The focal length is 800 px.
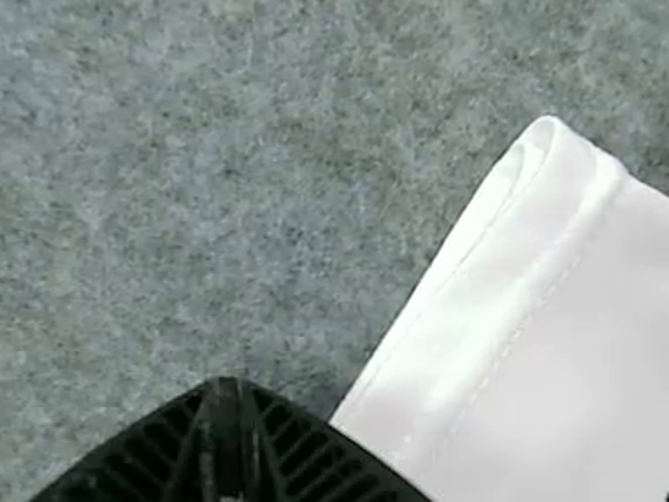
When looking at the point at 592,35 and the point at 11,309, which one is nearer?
the point at 11,309

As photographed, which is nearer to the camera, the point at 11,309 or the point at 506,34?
the point at 11,309

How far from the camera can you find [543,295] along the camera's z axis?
0.140 metres

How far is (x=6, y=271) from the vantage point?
13.8 centimetres

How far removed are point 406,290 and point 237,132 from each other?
0.141ft

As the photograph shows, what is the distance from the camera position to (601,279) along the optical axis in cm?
14.3

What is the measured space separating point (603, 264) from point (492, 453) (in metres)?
0.038

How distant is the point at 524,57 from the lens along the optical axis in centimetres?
15.9

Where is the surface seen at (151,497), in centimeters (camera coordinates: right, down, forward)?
(-2.3, 3.2, 10.1)

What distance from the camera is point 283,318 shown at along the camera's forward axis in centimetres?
14.4

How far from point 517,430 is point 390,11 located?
8.1cm

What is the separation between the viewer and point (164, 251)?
14.2cm

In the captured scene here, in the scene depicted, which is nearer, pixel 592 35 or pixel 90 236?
pixel 90 236

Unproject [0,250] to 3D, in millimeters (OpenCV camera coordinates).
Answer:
(-59, 0, 138)

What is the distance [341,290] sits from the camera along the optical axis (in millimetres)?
147

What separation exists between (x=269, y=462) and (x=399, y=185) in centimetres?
6.4

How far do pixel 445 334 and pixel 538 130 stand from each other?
0.043 meters

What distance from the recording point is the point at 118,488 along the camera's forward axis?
98 millimetres

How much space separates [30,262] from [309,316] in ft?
0.167

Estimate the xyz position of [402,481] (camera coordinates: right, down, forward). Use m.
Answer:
(0.009, 0.029, 0.102)

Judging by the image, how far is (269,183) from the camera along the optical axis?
147mm
